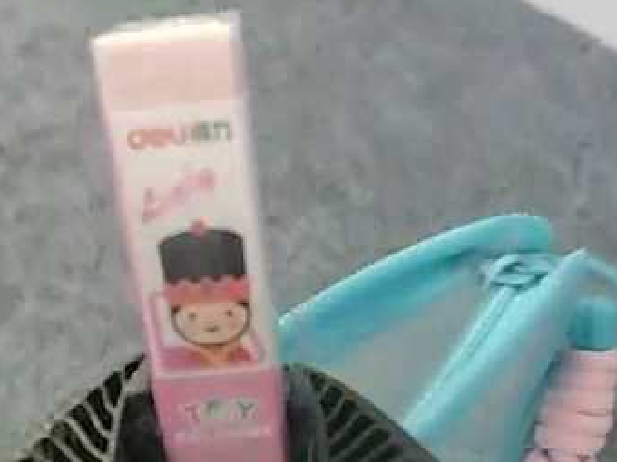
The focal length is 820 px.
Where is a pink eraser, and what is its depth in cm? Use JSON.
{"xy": [171, 75], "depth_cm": 10.2}
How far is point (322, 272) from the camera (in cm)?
30.3
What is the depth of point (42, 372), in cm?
27.3
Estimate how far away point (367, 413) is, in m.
0.118
